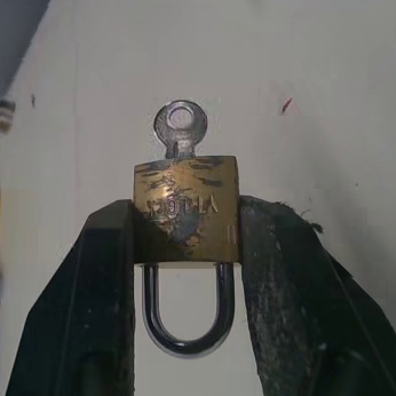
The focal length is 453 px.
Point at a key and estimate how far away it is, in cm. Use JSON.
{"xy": [180, 131], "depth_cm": 10.5}
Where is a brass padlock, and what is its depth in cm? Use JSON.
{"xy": [185, 207], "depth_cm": 9.4}
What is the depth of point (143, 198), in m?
0.097
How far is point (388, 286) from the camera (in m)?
0.139
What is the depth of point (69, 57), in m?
0.524
